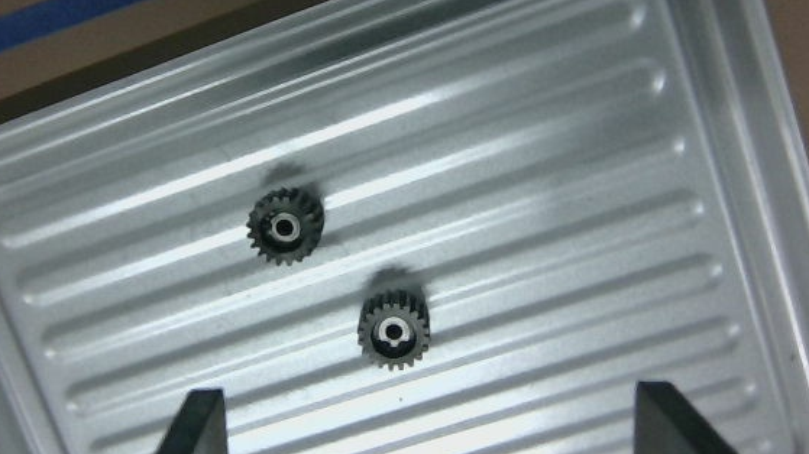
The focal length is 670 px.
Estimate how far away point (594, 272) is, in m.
0.199
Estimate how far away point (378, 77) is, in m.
0.195
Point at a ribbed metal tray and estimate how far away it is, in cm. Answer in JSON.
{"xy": [539, 126], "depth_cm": 19.4}
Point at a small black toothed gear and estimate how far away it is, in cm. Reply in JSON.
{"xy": [394, 328], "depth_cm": 19.7}
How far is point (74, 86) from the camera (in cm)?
20.5
